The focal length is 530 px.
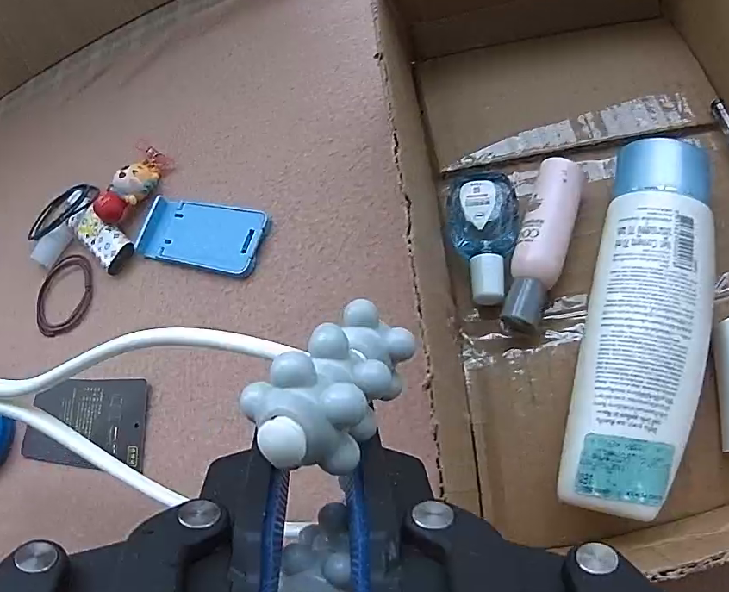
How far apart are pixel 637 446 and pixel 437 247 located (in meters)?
0.106

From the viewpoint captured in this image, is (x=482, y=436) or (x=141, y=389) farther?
(x=141, y=389)

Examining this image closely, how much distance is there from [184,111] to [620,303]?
0.288m

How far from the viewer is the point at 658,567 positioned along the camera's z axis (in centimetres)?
11.3

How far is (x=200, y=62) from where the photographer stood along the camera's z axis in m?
0.341

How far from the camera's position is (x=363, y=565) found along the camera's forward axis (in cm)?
7.3

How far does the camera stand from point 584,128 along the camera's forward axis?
228 millimetres

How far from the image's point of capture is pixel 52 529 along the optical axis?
240mm

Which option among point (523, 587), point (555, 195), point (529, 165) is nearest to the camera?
point (523, 587)

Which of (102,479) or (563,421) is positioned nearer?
(563,421)

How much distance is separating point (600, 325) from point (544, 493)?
2.57 inches

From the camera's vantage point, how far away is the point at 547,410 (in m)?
0.193

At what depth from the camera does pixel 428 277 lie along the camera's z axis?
178 mm

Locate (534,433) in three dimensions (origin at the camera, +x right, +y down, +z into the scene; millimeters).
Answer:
(65, 52, 191)

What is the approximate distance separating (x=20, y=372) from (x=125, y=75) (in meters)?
0.242

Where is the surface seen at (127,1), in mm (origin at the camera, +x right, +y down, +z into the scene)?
(-209, -266, 391)

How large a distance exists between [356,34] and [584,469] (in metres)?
0.274

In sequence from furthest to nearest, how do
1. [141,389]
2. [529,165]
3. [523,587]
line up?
[141,389], [529,165], [523,587]

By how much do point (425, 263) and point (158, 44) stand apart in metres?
0.321

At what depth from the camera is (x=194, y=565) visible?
7.1cm

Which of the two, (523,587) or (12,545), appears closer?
(523,587)

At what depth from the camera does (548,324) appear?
20.4 centimetres

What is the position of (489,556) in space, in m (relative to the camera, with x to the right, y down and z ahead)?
(0.019, 0.038, 0.070)
